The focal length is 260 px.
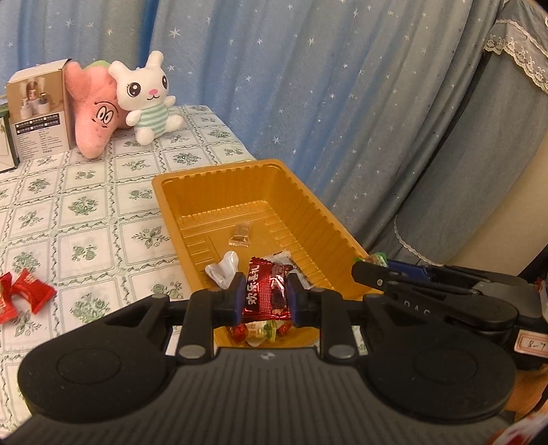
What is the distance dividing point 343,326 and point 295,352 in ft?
0.067

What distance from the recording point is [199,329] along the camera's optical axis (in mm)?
71

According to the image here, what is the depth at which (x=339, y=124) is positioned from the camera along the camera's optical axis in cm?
92.9

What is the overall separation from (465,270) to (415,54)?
94.1 cm

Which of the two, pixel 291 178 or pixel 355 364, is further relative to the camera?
pixel 291 178

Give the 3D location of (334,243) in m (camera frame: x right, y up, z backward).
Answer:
(0.090, -0.036, -0.335)

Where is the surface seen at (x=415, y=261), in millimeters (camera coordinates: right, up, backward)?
(717, -217, -1079)

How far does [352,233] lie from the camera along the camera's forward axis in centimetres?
129.2

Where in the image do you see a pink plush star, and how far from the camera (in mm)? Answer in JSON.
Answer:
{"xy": [94, 113], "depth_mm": 392}

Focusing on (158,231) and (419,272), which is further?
(158,231)

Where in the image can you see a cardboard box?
(38, 113)

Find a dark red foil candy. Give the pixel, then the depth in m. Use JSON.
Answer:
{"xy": [265, 291], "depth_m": 0.144}

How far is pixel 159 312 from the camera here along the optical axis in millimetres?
80

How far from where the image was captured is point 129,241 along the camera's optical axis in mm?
308

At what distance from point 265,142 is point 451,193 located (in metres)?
0.794

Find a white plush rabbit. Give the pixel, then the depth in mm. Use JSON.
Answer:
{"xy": [147, 98], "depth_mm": 418}

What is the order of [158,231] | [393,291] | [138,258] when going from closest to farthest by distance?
1. [393,291]
2. [138,258]
3. [158,231]

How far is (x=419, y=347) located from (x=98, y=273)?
327 millimetres

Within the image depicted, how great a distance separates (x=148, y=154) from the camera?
0.450 metres

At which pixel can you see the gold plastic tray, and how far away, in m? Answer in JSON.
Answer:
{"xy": [192, 178], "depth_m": 0.343}

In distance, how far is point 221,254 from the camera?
1.099 ft

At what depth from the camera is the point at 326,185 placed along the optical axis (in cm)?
117.3
